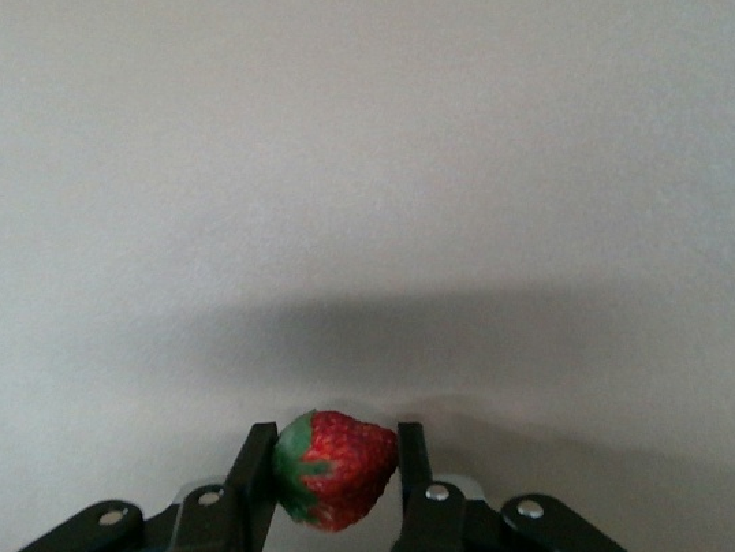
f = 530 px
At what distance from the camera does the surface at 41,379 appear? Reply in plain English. Roughly 9.8 in.
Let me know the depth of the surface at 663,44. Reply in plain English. 5.4 in or so.
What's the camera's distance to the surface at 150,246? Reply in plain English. 8.6 in, roughly.
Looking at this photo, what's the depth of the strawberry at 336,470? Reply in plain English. The camera is 5.5 in from the strawberry at 336,470.
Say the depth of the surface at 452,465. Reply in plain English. Around 6.5 in.
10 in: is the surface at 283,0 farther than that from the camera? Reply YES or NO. NO
